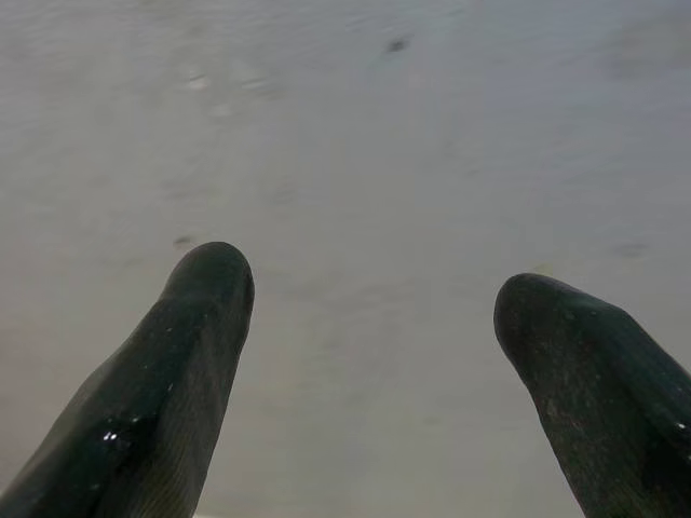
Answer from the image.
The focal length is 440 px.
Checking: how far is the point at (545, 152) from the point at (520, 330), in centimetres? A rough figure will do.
29
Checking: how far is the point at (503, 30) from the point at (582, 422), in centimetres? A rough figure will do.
30
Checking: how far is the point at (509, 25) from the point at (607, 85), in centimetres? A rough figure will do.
9
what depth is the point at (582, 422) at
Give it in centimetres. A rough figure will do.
7
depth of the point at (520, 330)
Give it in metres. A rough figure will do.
0.09
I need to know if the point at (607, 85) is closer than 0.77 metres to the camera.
yes
